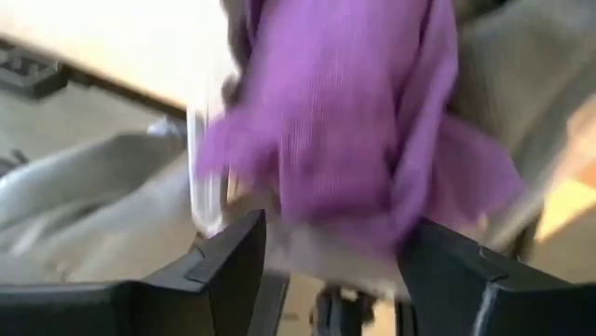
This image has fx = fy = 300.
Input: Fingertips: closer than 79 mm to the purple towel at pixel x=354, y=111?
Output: yes
